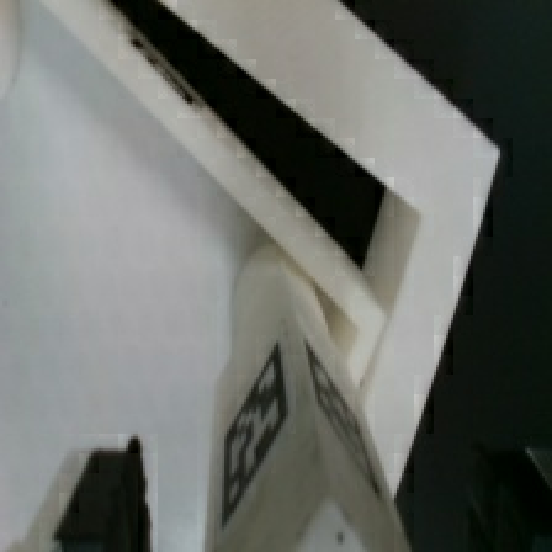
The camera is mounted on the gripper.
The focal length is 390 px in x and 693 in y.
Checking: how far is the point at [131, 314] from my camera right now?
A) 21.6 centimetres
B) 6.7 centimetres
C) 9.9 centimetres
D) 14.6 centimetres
D)
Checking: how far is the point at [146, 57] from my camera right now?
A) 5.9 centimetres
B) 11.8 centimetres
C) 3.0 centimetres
B)
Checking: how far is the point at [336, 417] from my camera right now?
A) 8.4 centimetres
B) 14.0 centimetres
A)
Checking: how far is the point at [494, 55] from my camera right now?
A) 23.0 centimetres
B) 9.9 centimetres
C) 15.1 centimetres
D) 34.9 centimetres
C)
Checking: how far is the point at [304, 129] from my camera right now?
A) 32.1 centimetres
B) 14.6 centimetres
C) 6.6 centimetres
B)
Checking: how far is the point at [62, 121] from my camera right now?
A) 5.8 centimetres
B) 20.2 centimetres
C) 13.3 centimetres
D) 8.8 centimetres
C)
